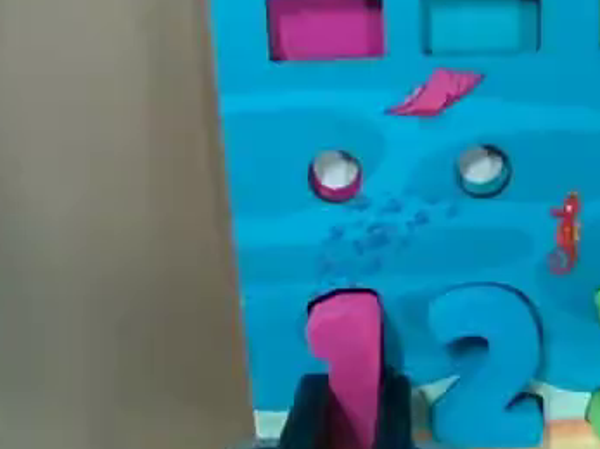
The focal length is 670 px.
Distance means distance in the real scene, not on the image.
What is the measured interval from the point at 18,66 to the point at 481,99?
4.21 inches

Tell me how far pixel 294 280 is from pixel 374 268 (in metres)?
0.019

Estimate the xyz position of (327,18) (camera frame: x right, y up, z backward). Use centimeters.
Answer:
(0.6, 4.5, -14.6)

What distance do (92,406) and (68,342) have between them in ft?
0.061

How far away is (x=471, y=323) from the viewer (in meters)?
0.153

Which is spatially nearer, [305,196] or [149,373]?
[305,196]

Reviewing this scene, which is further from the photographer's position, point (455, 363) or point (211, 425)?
point (211, 425)

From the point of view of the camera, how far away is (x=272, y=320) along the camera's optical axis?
165 millimetres

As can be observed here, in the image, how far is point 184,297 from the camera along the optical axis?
173 mm

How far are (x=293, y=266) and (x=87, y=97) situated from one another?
62 millimetres

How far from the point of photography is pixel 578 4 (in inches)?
5.29

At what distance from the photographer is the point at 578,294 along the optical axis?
151mm

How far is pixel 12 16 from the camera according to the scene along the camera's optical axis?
160 millimetres

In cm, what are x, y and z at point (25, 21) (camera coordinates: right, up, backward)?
(-6.2, 4.7, -16.0)

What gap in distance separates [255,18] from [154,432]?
0.363 ft

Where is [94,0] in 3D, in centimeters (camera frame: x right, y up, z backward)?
(-4.6, 5.1, -15.6)

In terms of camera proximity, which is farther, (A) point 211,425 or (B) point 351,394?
(A) point 211,425

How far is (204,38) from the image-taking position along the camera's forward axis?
0.154 metres

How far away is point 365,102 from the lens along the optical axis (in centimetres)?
14.8

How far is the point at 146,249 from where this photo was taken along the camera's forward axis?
17.1cm
